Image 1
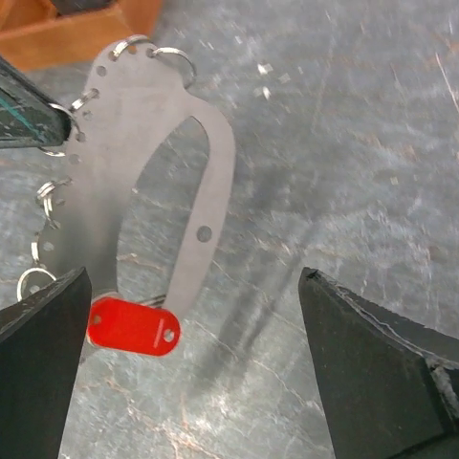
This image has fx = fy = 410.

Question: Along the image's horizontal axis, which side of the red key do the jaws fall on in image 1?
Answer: right

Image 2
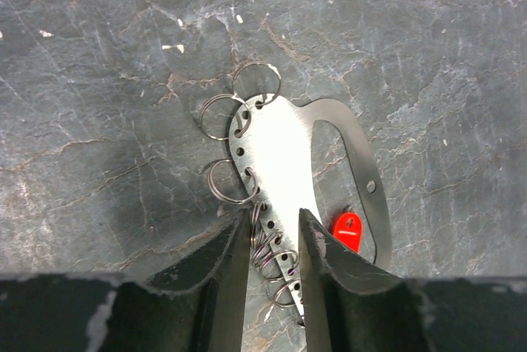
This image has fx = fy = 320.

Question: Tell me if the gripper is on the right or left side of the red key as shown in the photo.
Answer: left

